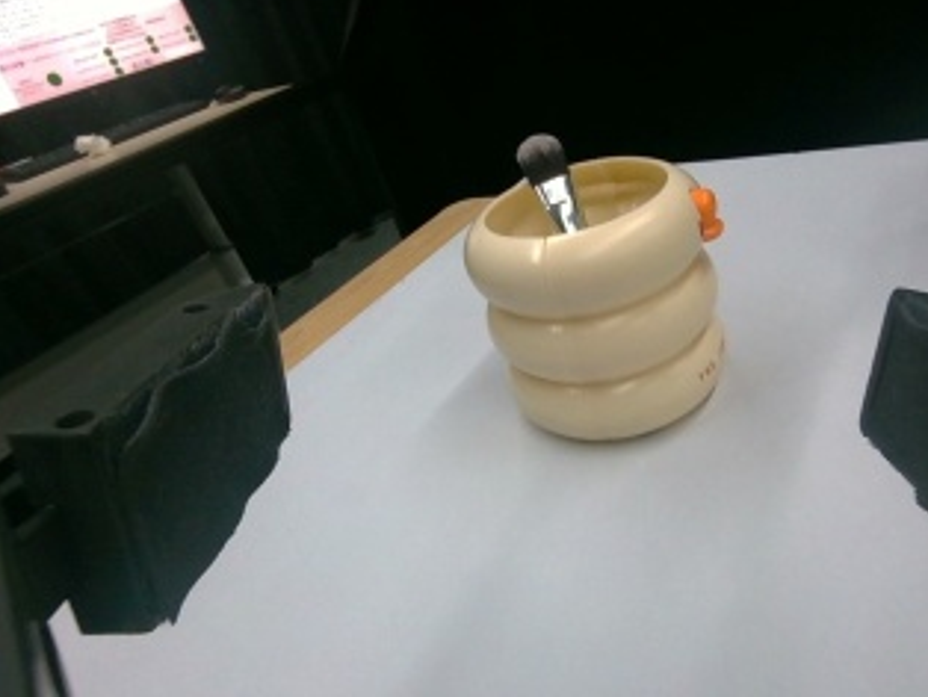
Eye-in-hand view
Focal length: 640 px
Please work out how wide the holder at <601, 305> is. Answer in mm. Use a full sentence. The real-world width of the holder at <601, 305> is close to 99 mm.
I want to know how far the lit screen at <42, 39> is from the camera. Answer in mm. Use a full sentence. Measured from the camera, the lit screen at <42, 39> is 1376 mm away.
For this image, determine the depth of the holder at <601, 305>. Answer in mm. Use a full sentence. The holder at <601, 305> has a depth from the camera of 244 mm.
